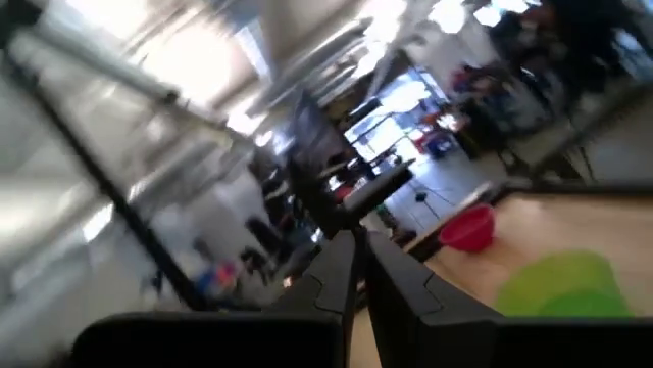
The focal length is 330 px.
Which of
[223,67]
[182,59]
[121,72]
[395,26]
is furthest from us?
[395,26]

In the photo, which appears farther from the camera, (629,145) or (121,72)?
(121,72)

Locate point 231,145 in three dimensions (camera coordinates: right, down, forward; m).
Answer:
(-1.184, -0.484, 4.010)

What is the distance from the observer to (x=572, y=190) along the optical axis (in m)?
0.563

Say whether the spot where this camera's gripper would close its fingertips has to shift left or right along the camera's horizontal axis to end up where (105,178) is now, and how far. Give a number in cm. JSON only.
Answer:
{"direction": "left", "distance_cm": 54.2}

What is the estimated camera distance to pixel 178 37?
2.801 metres

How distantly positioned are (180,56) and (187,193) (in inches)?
66.28

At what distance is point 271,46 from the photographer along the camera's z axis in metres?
3.575

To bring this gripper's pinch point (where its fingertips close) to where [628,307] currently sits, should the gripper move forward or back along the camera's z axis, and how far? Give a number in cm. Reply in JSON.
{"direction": "forward", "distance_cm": 21.0}

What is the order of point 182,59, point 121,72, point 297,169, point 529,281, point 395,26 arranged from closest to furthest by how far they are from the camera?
point 529,281 < point 297,169 < point 121,72 < point 182,59 < point 395,26

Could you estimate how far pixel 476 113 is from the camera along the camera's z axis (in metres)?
3.785

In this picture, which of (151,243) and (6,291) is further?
(6,291)

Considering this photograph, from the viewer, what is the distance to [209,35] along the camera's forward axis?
301.9cm

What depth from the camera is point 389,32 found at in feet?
12.769

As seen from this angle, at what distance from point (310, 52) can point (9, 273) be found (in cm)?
373.0

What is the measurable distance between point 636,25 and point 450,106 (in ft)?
5.943

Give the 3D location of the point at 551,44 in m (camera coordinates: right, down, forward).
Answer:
(2.342, -1.486, 3.462)

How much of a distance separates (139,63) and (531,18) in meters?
3.887

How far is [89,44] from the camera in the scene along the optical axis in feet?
7.896

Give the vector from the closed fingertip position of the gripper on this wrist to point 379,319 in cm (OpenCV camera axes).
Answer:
(0.3, 1.8, -1.9)

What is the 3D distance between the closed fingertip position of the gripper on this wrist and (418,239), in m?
0.787

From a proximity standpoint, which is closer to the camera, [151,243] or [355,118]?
[151,243]

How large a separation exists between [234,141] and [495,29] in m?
3.218

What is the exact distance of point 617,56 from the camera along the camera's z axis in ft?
10.743

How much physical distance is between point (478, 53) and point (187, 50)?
305.7 cm

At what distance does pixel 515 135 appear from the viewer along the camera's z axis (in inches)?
144.94

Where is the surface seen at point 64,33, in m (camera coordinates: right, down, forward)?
(-1.812, -1.044, 2.252)
